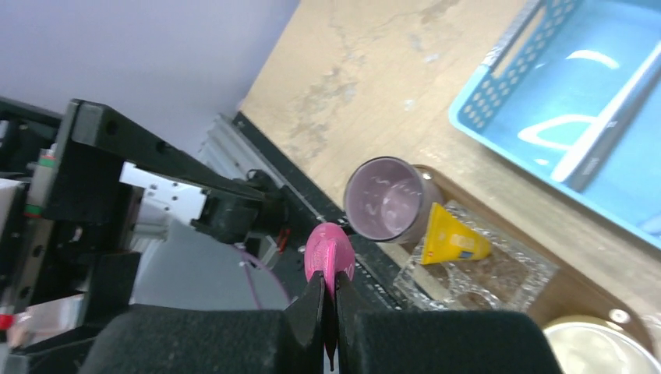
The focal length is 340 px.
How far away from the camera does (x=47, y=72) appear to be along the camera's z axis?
0.508 m

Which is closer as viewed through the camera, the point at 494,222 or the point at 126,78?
the point at 494,222

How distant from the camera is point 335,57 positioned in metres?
0.571

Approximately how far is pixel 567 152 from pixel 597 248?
0.331ft

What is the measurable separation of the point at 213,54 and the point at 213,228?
375 mm

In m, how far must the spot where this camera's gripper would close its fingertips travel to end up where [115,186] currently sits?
0.144

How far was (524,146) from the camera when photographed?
0.378 meters

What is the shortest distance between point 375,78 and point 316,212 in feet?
0.747

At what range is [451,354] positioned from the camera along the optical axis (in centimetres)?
3.1

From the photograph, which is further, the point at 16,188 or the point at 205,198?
the point at 205,198

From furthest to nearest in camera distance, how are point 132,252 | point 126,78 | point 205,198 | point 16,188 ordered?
point 126,78 → point 205,198 → point 132,252 → point 16,188

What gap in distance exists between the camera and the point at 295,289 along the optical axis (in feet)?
1.745

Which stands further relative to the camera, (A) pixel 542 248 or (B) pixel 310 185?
(B) pixel 310 185

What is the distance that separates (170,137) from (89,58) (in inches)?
7.80

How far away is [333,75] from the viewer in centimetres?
56.8

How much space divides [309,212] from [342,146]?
118 mm

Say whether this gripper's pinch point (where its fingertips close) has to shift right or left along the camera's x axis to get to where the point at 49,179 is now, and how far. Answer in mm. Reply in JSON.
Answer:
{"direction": "left", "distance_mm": 135}

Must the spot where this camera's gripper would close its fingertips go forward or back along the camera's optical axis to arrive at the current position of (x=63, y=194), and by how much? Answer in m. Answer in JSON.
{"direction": "forward", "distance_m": 0.020}

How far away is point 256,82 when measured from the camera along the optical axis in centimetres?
68.6

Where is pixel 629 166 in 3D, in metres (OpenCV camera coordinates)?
(0.282, -0.024, 0.322)

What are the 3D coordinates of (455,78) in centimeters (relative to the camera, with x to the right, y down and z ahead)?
(15.7, -14.8, 44.3)

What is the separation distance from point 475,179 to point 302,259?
282 millimetres

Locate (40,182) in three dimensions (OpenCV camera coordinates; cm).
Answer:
(-14.1, -0.4, 15.9)

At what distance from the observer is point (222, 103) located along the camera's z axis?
0.717 m

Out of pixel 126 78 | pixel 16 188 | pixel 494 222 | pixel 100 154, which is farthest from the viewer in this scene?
pixel 126 78

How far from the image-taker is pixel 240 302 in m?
0.595

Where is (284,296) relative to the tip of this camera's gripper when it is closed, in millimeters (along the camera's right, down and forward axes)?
(-80, 132, 394)
